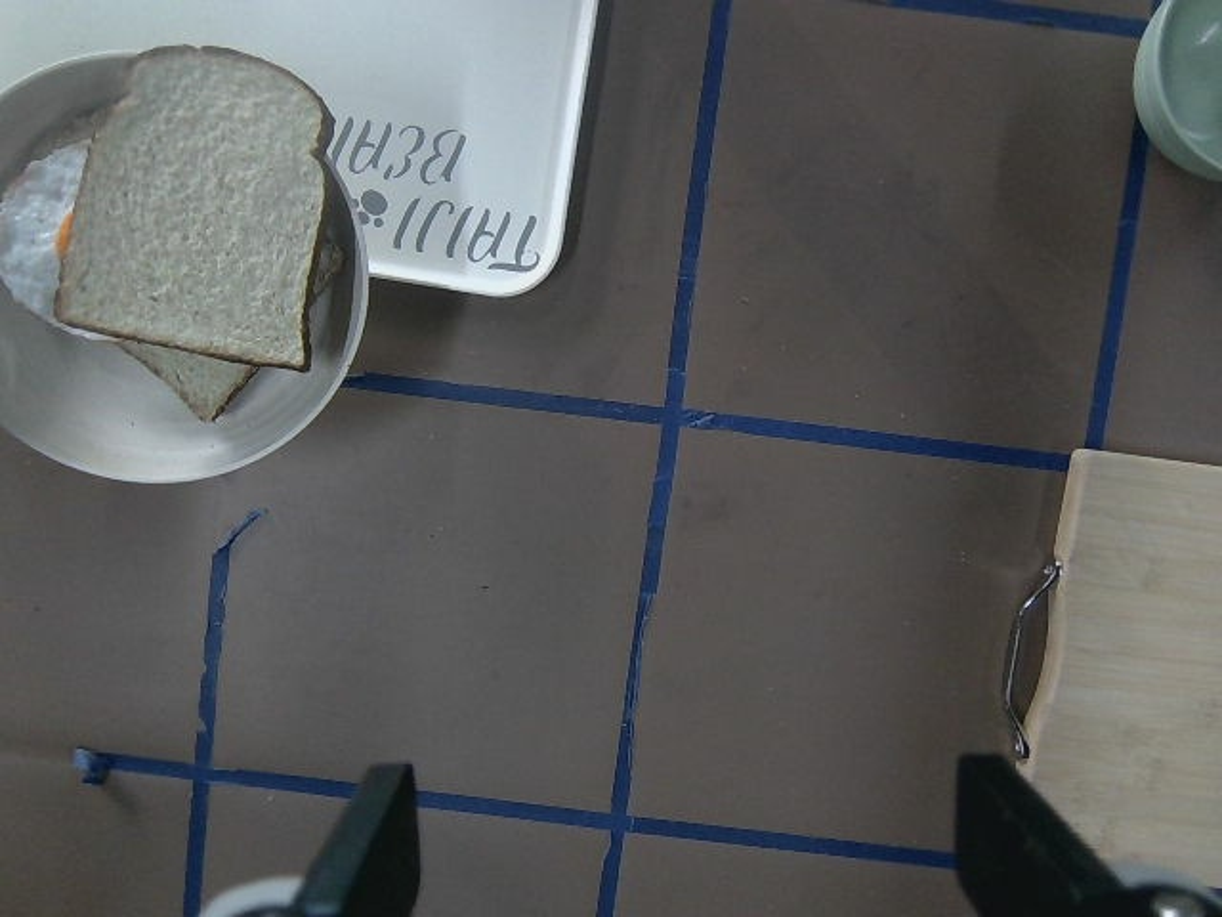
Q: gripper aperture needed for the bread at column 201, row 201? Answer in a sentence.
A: From the image, the width of the bread at column 201, row 201 is estimated at 9.9 cm.
